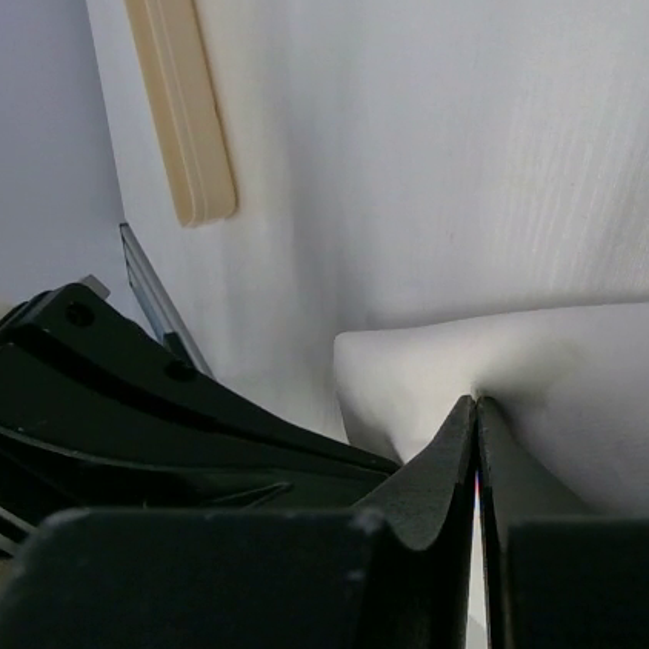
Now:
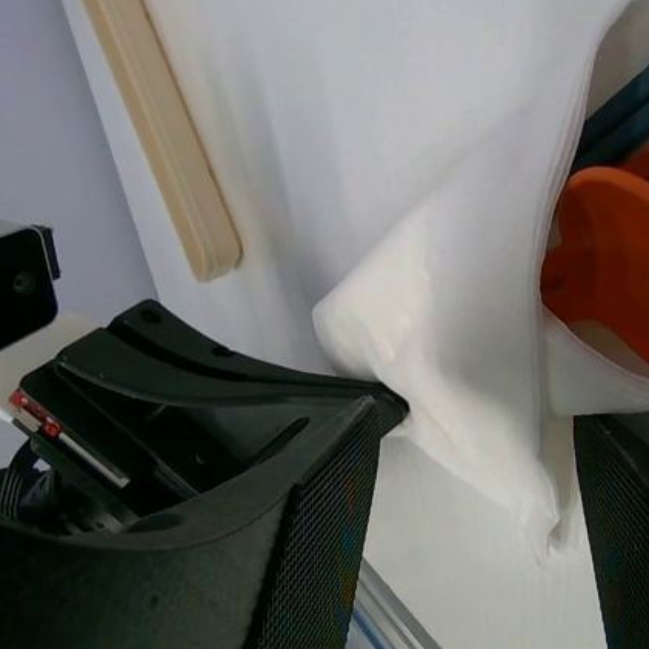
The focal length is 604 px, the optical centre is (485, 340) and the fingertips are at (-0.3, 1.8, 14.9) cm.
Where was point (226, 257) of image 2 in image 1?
[219, 209]
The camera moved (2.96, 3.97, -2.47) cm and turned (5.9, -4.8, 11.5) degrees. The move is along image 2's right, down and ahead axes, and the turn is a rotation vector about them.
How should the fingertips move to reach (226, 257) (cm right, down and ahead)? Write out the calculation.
Match in image 1: (219, 209)
Lens distortion: small
Without the rotation = (219, 209) rotated by (-5.9, 4.8, -11.5) degrees = (266, 324)
Shift in y = 324 − 257 = 67 px
Pixels from centre = 324 − 340 = -16 px
Depth = (focal length × move down − pixels from centre × move ahead) ÷ shift = (604 × 3.97 − (-16) × (-2.47)) ÷ 67 = (2397.88 − 39.52) ÷ 67 = 2358.36 ÷ 67 = 35.2 cm
Right of the camera = (x − centre x) × depth ÷ focal length = (226 − 485) × 35.2 ÷ 604 = -15.1 cm
Down from the camera = (y − centre y) × depth ÷ focal length = (257 − 340) × 35.2 ÷ 604 = -4.8 cm
Offset = (right, down, depth) − fingertips = (-15.1, -4.8, 35.2) − (-0.3, 1.8, 14.9) = (-14.8, -6.6, 20.3) cm
Would the fingertips close on that exact spot? no
